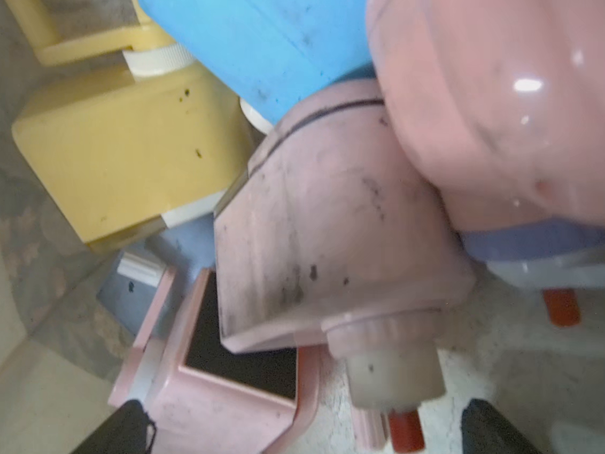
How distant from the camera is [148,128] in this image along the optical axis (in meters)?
0.119

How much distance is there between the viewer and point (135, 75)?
116 mm

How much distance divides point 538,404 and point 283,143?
0.086 meters

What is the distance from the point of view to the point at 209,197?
136mm

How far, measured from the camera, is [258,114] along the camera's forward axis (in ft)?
0.376

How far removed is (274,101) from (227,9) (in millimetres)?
26

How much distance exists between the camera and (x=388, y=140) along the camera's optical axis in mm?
84

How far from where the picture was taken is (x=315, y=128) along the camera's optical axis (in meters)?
0.088

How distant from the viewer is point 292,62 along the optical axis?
0.094 metres

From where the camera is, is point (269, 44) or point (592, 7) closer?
point (592, 7)

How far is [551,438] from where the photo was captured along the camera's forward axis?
0.093 metres

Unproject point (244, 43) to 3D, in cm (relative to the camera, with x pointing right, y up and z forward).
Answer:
(-1.6, 4.6, 9.2)

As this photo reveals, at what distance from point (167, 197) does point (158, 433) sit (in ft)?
0.266

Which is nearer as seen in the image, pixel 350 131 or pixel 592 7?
pixel 592 7

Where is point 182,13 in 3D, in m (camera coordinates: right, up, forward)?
(-0.032, 0.054, 0.090)

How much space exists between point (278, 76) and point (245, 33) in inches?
0.54

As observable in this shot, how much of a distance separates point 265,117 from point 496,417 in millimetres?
89

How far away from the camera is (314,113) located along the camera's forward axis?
90 mm

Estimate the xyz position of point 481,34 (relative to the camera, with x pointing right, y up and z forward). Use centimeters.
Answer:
(2.6, 2.6, 5.3)

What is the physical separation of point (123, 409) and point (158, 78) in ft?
0.302
